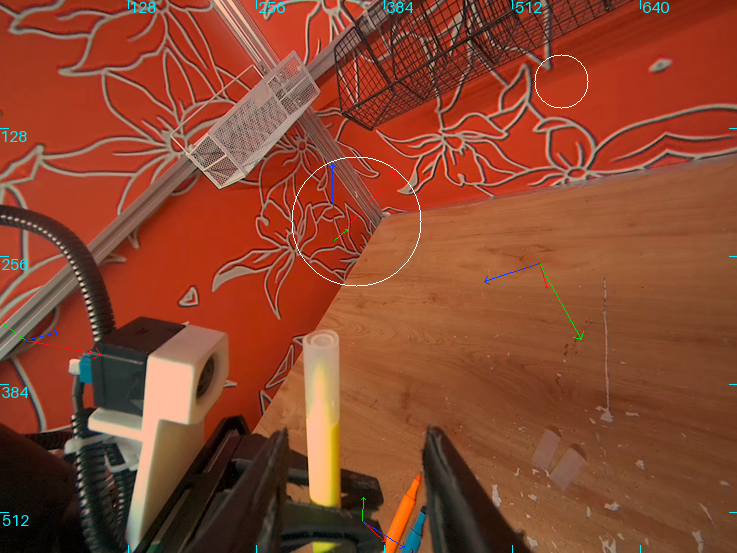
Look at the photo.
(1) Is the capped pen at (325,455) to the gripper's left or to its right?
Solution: left
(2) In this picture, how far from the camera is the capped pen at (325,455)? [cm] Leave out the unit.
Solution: 13.9
